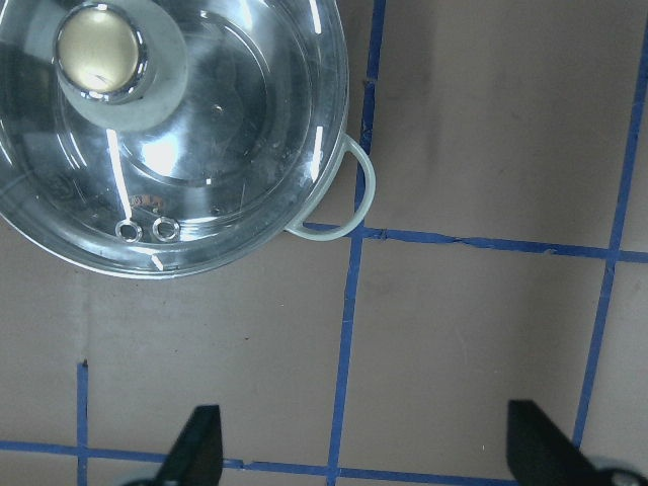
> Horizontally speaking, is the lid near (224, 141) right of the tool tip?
No
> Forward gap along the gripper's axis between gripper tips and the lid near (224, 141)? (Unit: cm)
Approximately 16.7 cm
